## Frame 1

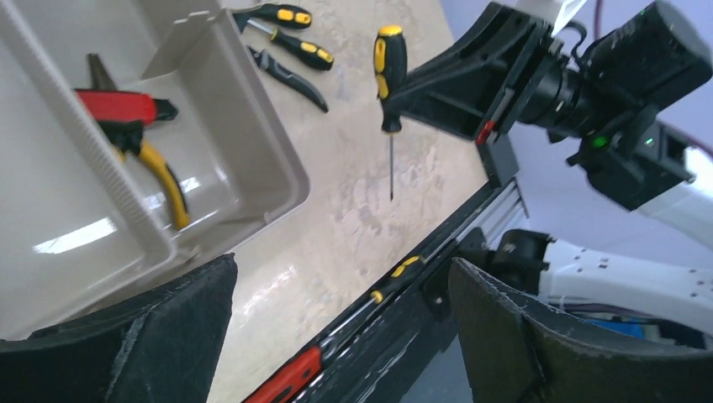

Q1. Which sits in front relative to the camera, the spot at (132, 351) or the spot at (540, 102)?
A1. The spot at (132, 351)

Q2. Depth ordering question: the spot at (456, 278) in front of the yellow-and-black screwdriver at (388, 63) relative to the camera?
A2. Yes

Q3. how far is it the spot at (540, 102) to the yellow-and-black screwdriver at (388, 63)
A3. Around 0.132m

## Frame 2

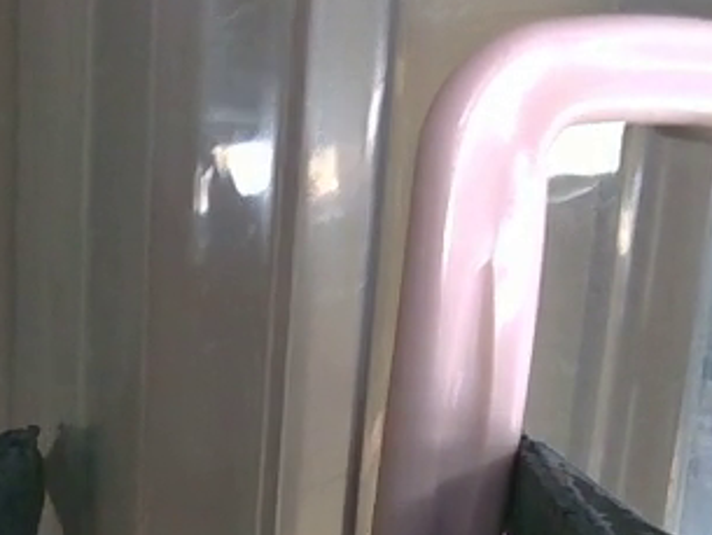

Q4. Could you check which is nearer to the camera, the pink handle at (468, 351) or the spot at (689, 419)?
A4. The pink handle at (468, 351)

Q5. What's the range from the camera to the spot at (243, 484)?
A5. Around 0.134m

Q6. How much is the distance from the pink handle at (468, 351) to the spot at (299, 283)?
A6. Around 0.024m

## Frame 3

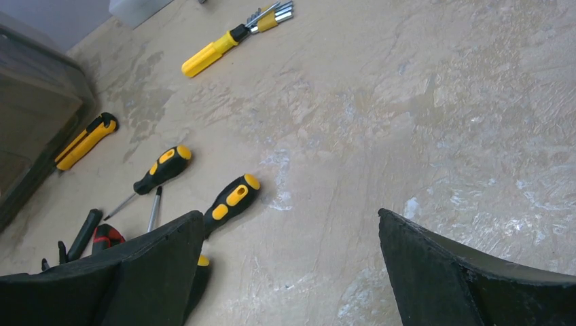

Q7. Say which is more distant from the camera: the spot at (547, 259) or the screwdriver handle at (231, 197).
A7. The screwdriver handle at (231, 197)

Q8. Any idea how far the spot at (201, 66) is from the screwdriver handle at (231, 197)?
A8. Around 0.193m

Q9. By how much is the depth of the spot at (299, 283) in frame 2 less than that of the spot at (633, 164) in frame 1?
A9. 0.177m

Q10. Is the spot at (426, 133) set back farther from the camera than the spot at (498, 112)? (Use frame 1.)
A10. Yes

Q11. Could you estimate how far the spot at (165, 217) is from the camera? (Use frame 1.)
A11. Around 0.324m

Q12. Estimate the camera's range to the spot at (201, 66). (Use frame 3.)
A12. Around 0.363m

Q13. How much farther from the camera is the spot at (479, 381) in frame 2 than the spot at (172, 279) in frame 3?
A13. 0.026m

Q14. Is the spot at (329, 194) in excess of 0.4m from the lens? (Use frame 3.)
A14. No

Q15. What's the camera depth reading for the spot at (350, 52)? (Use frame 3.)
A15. Around 0.276m

